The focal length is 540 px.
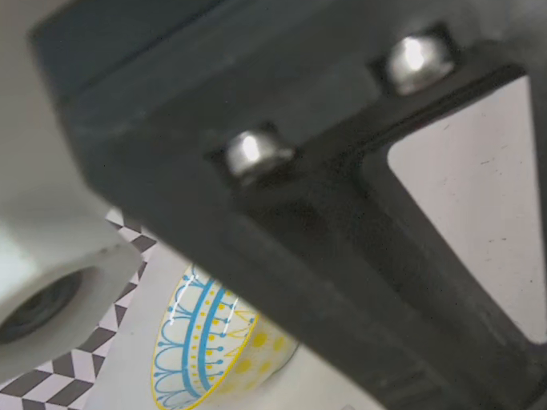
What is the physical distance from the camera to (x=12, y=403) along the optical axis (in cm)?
61.5

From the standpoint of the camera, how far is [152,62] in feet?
0.204

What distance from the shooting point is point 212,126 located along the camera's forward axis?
6.3 centimetres

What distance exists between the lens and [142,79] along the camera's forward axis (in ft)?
0.207

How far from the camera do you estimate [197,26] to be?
59 mm

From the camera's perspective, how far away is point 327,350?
71 millimetres

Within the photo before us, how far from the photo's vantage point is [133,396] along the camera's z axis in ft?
1.693

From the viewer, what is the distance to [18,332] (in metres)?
0.115
